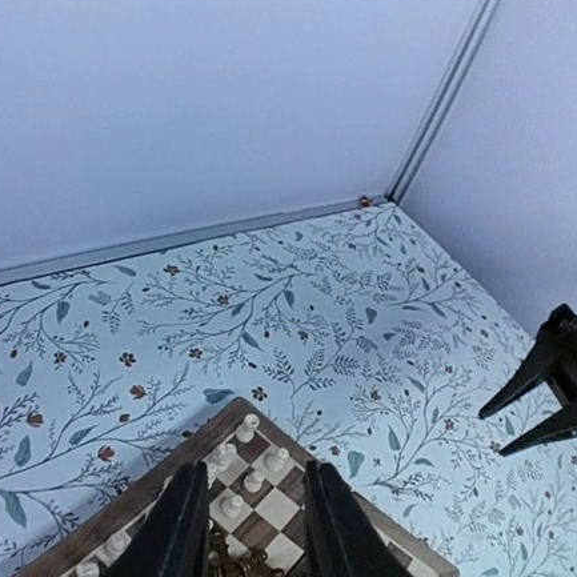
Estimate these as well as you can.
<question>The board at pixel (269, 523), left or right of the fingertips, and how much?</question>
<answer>0.4 in to the right</answer>
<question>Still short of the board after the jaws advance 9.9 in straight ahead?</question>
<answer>no</answer>
